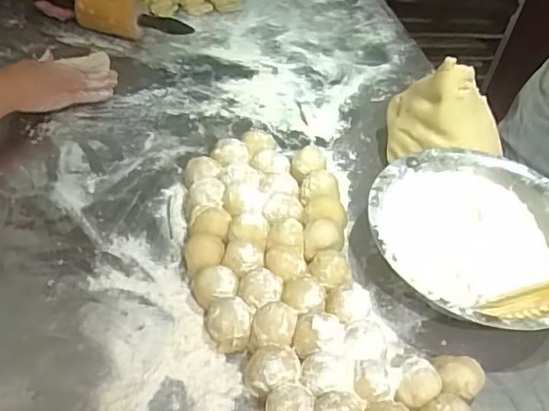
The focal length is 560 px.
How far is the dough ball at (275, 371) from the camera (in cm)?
58.4
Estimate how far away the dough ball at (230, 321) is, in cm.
61.8
